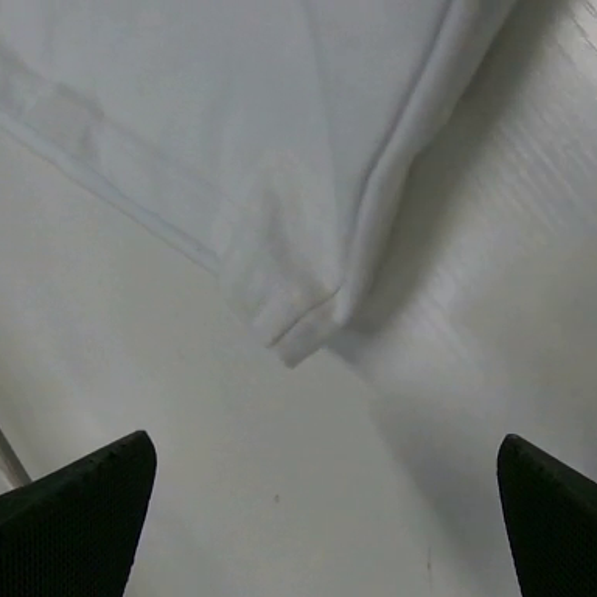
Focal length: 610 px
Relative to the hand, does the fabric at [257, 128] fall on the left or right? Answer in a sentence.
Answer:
With respect to the fingers, the fabric at [257, 128] is located on the left.
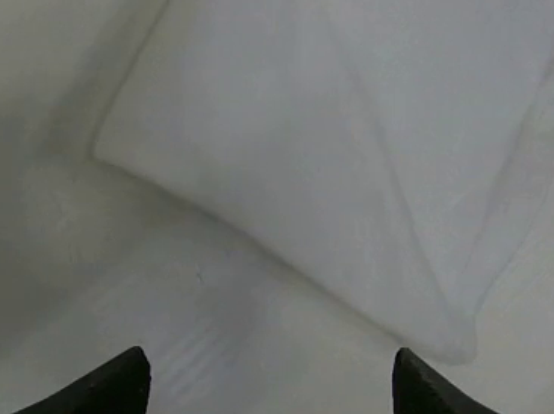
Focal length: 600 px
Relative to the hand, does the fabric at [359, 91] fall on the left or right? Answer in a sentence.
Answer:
With respect to the fingers, the fabric at [359, 91] is located on the right.
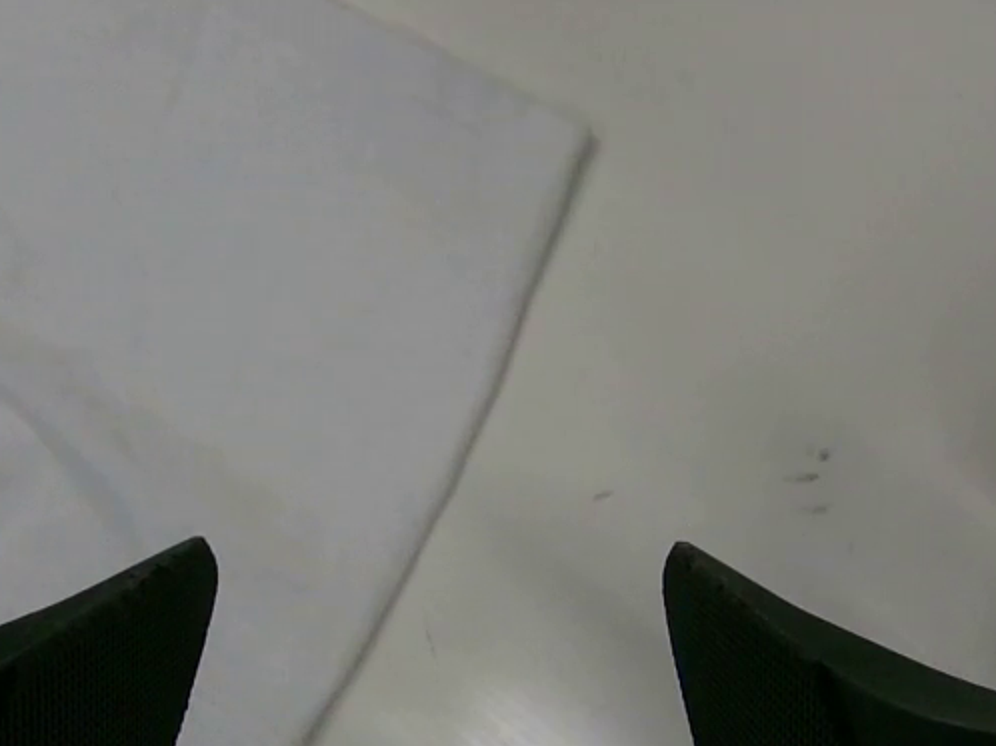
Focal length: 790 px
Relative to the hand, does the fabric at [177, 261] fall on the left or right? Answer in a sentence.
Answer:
With respect to the fingers, the fabric at [177, 261] is located on the left.
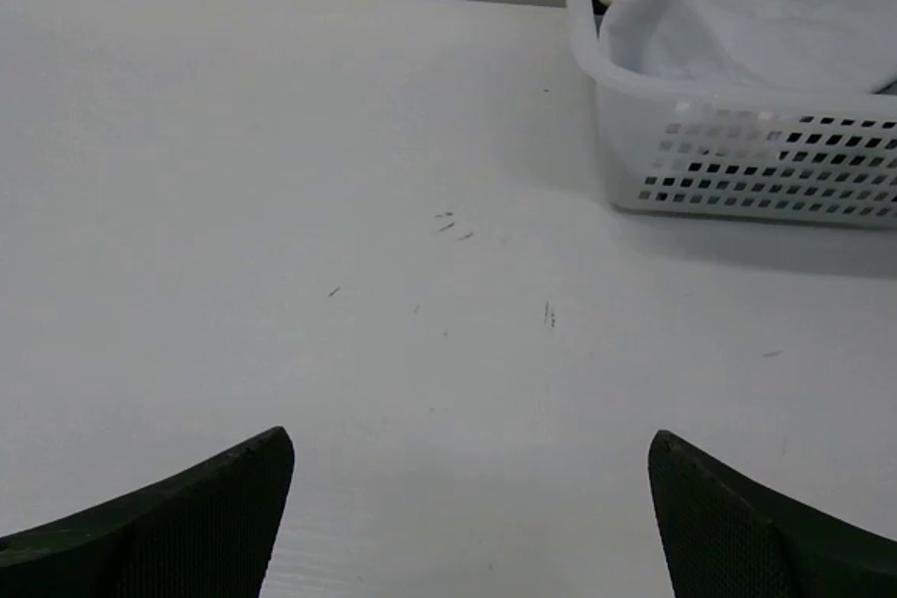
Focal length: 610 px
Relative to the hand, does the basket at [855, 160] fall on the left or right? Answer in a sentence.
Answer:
With respect to the fingers, the basket at [855, 160] is located on the right.
